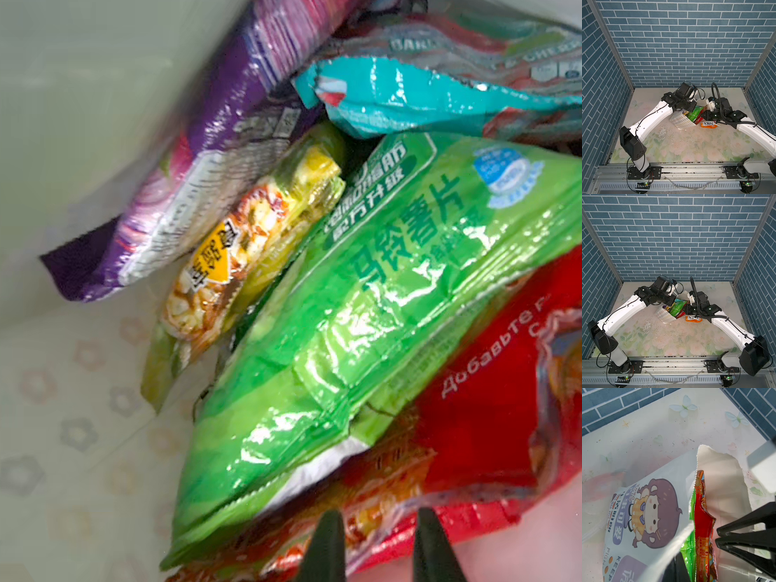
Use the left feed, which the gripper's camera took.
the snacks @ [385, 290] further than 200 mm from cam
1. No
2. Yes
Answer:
1
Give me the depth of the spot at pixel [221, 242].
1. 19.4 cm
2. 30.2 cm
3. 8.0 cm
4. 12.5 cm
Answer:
1
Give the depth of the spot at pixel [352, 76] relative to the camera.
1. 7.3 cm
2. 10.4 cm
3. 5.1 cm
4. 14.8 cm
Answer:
4
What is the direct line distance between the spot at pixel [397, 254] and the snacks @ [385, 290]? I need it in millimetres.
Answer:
9 mm
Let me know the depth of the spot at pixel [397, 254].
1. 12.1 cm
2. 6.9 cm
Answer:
1
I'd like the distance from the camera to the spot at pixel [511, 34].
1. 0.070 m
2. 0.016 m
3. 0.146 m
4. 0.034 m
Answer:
3
